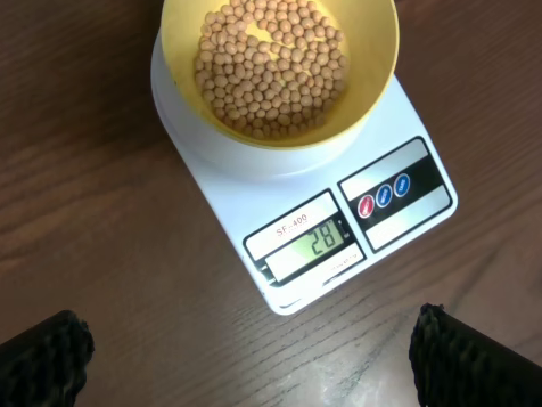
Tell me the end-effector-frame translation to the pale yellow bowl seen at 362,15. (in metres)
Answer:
0.061 to the right, then 0.076 up, then 0.157 forward
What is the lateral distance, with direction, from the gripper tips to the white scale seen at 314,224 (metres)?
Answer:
0.041 to the right
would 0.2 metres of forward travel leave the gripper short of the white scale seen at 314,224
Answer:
No.
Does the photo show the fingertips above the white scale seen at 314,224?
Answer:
No.
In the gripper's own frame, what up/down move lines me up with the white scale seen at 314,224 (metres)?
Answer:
0.048 down
